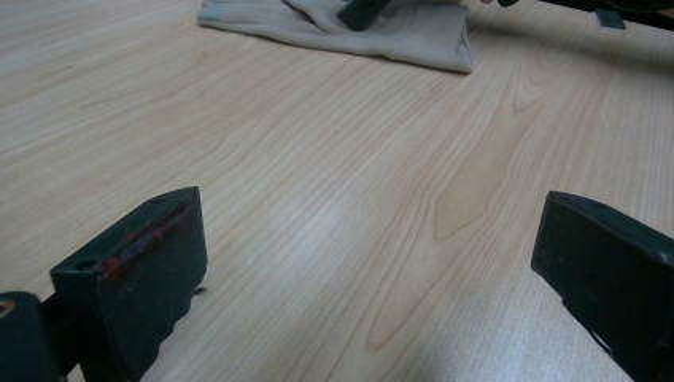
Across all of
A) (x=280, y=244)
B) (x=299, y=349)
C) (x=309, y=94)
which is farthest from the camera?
(x=309, y=94)

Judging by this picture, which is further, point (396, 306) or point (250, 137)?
point (250, 137)

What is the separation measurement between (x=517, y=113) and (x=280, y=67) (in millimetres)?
171

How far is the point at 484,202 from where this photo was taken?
0.566 feet

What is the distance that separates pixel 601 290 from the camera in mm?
69

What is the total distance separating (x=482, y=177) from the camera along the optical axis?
0.18m

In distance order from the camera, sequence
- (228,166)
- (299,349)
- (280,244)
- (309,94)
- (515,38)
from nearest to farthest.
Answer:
(299,349), (280,244), (228,166), (309,94), (515,38)

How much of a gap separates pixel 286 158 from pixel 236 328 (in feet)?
0.31

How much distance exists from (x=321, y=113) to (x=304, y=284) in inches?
4.69

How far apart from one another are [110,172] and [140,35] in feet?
0.57

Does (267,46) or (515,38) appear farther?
(515,38)

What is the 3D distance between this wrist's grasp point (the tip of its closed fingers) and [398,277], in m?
0.04

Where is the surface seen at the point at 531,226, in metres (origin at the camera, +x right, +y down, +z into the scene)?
(0.093, 0.017, 0.163)

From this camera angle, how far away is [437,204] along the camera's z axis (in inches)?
6.73

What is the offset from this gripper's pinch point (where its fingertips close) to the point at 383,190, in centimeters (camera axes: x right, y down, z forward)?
(1.4, -0.7, 6.4)

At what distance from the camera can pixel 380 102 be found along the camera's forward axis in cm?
23.2

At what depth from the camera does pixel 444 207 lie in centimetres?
16.9

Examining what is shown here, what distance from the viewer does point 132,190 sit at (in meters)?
0.17

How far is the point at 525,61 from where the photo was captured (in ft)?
0.92

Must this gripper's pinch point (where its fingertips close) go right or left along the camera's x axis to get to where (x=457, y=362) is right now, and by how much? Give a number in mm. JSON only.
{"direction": "right", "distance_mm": 32}

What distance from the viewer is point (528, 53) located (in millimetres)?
290

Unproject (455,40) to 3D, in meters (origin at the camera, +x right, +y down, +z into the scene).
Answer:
(0.104, -0.130, 0.298)

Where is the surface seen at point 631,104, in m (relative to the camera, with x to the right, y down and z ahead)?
(0.209, -0.061, 0.241)

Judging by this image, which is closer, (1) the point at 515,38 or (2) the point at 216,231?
(2) the point at 216,231

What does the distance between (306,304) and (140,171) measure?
11.5 cm

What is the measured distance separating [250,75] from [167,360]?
0.638ft

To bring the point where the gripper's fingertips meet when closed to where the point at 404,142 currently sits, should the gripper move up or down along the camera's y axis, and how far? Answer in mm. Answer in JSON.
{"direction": "up", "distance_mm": 35}
